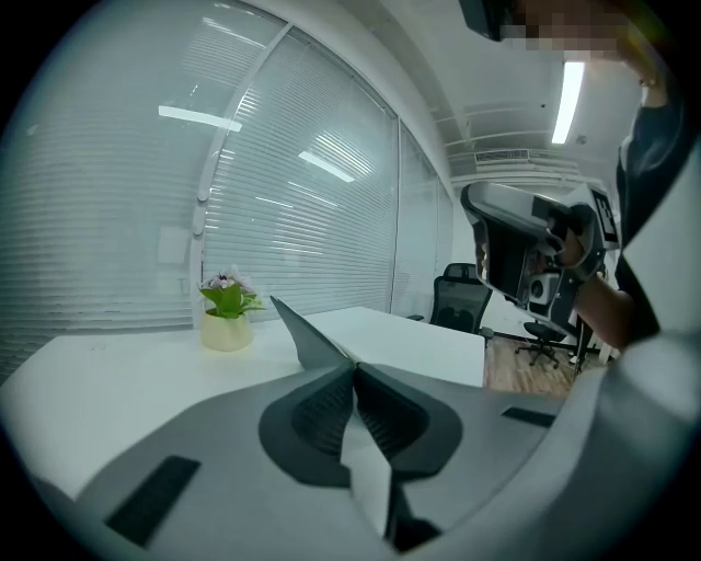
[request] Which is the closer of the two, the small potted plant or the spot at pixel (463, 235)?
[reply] the small potted plant
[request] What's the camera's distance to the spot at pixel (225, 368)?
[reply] 23.7 cm
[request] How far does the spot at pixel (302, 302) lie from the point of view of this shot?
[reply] 63.7 cm
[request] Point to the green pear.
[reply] green pear not found
